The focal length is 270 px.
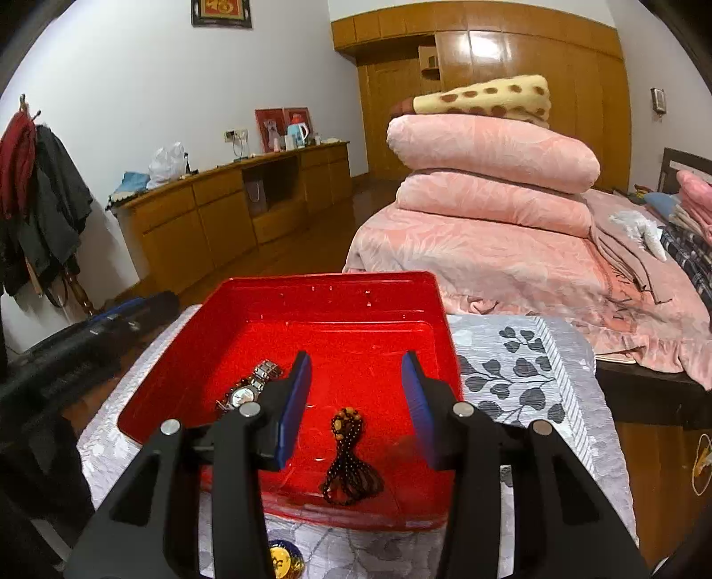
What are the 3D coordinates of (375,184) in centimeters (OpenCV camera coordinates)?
(24.3, -140.8, 338.7)

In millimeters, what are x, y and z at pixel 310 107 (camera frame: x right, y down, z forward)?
(-512, -2046, 2494)

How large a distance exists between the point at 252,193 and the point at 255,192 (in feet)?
0.07

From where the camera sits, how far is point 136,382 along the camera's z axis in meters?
0.25

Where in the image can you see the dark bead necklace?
(349, 462)

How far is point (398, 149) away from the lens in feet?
2.45

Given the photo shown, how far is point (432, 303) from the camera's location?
0.28 meters

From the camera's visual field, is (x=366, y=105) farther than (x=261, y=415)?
Yes

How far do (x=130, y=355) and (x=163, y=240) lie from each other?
65.6 cm

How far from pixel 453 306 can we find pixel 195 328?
0.55m

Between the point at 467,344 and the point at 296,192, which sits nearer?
the point at 467,344

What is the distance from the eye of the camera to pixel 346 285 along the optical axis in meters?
0.30

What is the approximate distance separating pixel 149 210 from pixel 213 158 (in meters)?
0.91

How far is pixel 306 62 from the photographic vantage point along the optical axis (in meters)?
2.22

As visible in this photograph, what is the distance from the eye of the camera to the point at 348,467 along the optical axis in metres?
0.17

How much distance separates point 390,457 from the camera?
7.11 inches

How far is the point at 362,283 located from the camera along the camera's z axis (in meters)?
0.29

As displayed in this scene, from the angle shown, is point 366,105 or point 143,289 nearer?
point 143,289
